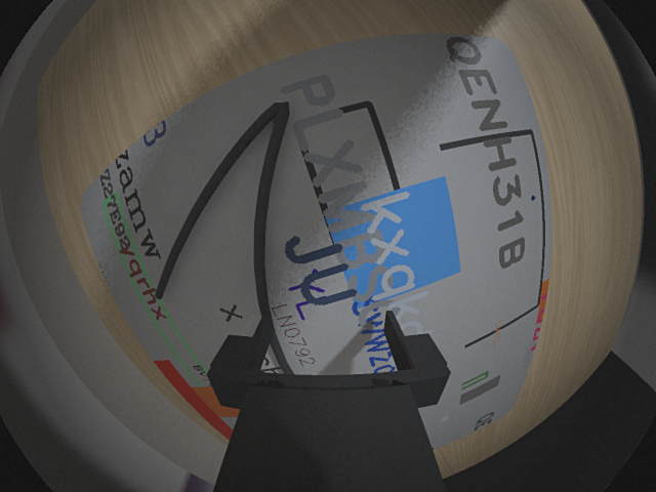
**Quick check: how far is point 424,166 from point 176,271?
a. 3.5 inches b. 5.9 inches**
b.

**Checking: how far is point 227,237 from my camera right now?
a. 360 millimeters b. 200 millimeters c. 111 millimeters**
c.

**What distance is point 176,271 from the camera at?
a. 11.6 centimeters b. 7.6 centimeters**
a.

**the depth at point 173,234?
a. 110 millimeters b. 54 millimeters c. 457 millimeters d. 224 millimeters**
a.

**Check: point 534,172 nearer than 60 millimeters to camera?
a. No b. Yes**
a.

